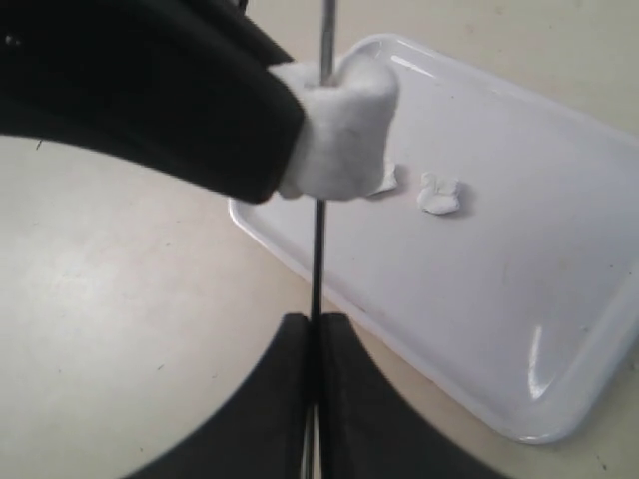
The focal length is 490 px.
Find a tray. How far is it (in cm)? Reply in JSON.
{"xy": [560, 300], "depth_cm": 28.3}
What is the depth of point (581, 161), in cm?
31.3
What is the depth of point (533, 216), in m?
0.31
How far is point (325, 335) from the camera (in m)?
0.10
